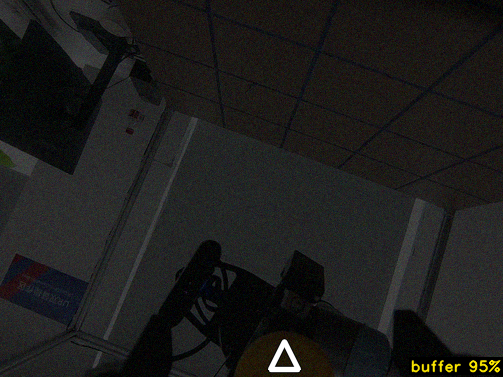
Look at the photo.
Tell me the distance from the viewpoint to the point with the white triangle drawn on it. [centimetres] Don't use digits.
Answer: Fifteen centimetres
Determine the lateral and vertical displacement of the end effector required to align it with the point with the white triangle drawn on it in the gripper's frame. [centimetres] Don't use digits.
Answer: Right by zero centimetres, down by one centimetre
